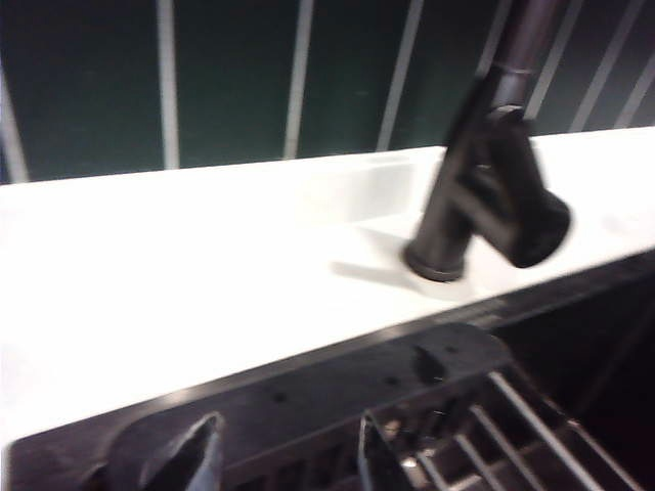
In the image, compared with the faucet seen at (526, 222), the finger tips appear lower.
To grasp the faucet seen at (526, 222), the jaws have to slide right.
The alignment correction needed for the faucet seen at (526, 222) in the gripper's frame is 0.103 metres to the right and 0.023 metres down.
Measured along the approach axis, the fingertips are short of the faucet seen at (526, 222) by 0.147 metres.
